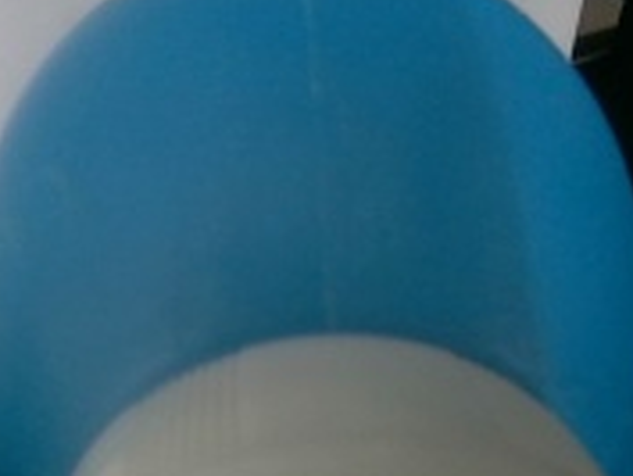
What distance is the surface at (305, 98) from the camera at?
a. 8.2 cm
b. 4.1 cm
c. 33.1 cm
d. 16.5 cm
a

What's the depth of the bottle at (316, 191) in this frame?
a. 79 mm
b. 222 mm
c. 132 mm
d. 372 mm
a

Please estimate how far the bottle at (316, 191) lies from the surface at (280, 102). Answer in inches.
0.4 in

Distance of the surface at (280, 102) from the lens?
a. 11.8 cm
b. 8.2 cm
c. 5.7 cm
b

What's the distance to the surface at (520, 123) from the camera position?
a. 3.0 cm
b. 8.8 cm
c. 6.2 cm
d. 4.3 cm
b

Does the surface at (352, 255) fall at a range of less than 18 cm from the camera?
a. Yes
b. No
a

